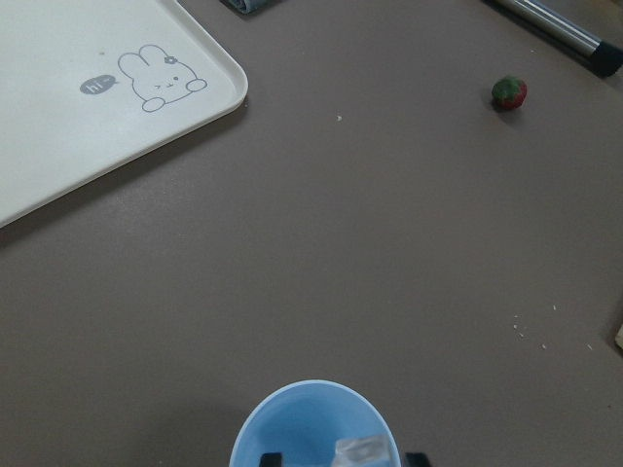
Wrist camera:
(1) Depth to the point at <350, 185>, please. (in cm)
Solution: Approx. 37.2 centimeters.
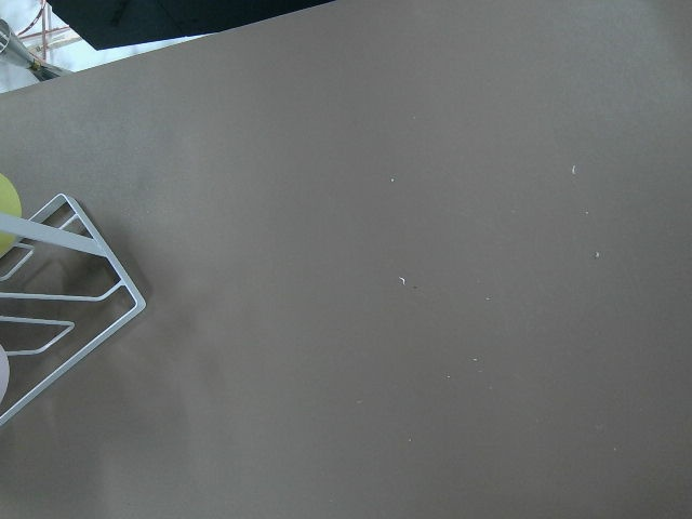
(2) Depth to the point at <240, 488>, please. (in cm)
Solution: Approx. 41.0 centimeters.
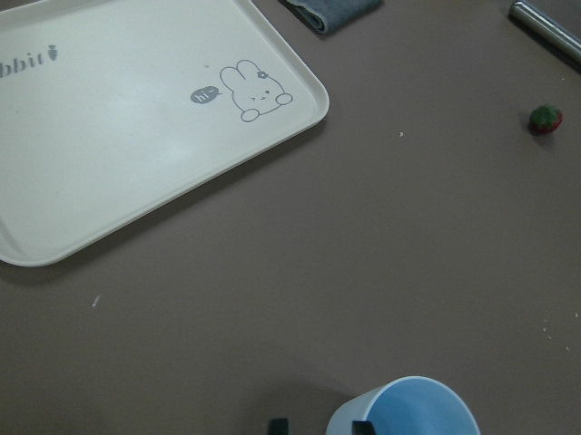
(3) Depth to the point at <272, 169>, please. (in cm)
Solution: Approx. 37.4 centimeters.
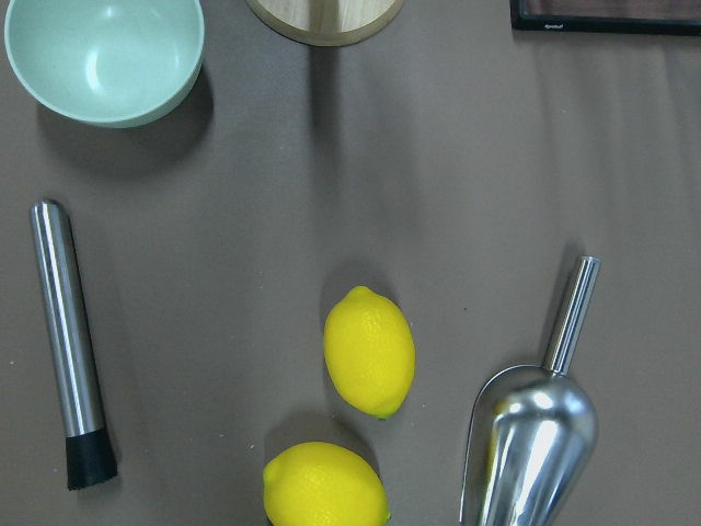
(4) Depth to the point at <572, 157>, please. (in cm)
Solution: Approx. 42.9 centimeters.
